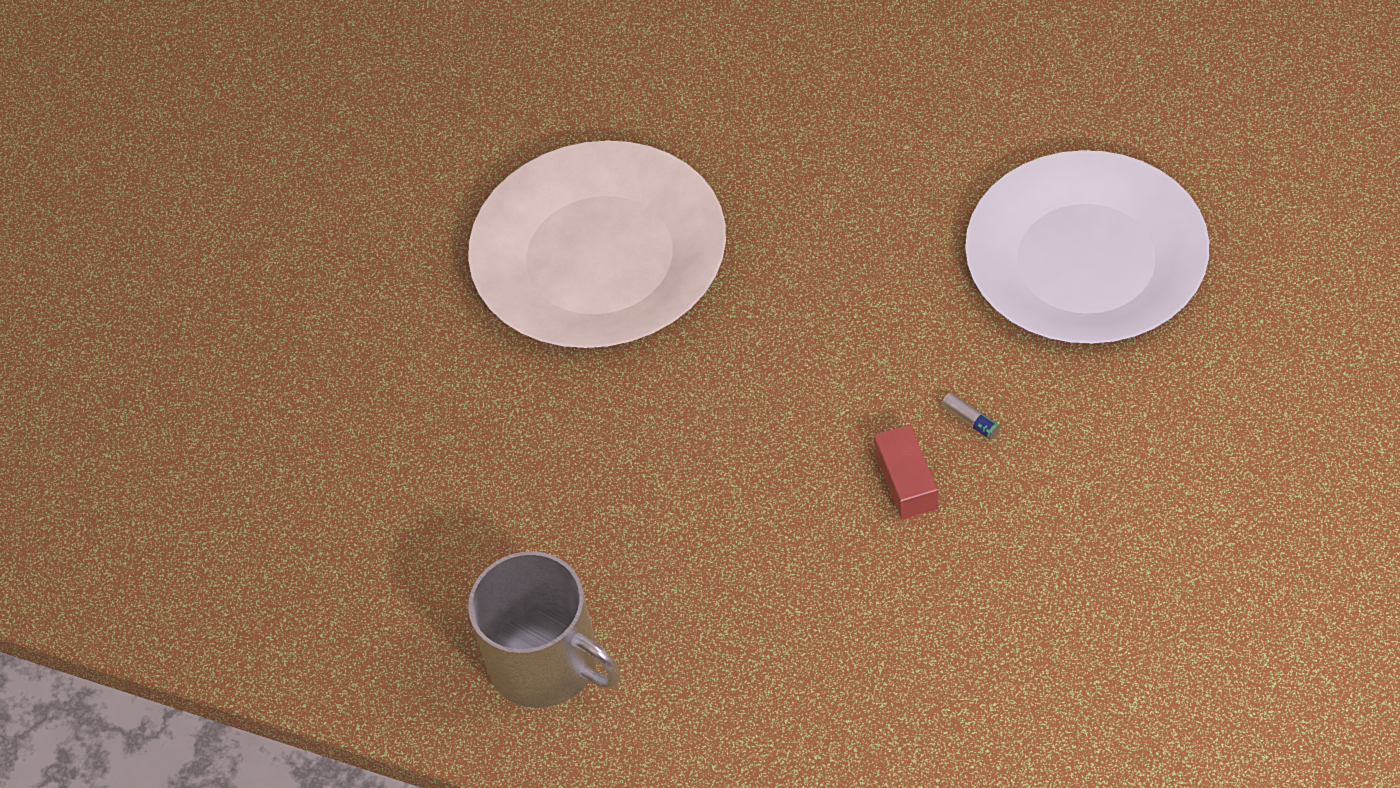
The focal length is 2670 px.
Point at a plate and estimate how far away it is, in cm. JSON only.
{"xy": [1087, 246], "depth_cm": 223.1}
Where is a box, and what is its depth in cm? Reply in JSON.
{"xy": [906, 471], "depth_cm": 209.4}
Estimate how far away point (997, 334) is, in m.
2.19
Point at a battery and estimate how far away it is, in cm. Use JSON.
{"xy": [970, 415], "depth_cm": 213.6}
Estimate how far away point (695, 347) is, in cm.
221.4
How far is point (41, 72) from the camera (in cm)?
245.4
